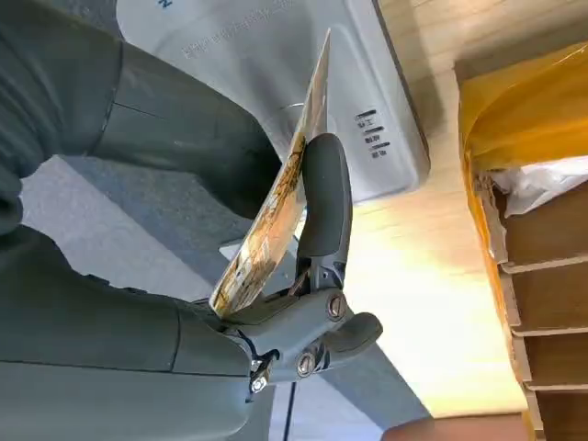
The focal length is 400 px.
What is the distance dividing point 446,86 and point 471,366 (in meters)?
0.289

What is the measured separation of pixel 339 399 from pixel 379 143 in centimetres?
280.2

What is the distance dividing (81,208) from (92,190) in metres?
0.145

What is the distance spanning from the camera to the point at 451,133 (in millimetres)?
188

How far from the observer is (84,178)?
55.03 inches

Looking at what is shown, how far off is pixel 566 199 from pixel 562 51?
0.172 feet

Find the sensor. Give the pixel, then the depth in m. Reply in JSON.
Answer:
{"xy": [365, 109], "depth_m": 0.153}

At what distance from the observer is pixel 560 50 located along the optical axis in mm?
140

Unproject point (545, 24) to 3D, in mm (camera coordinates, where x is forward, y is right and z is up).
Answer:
(148, 94, 74)

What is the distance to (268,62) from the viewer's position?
0.480 feet

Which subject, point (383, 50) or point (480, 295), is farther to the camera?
point (480, 295)

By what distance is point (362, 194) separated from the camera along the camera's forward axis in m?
0.181

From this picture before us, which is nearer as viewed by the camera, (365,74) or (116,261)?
(365,74)

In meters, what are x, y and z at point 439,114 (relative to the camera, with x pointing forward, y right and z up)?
(0.182, 0.067, 0.049)

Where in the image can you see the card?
(277, 197)

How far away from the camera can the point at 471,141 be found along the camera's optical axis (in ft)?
0.460

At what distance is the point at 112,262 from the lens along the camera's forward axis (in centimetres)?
180.4

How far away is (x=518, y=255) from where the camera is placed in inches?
5.15
